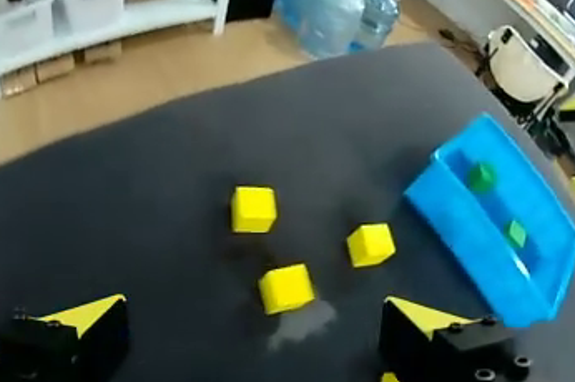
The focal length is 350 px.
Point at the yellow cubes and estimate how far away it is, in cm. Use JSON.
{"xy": [286, 289], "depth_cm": 25.7}
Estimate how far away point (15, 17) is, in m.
0.978
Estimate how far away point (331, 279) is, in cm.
30.1
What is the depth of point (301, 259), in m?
0.306
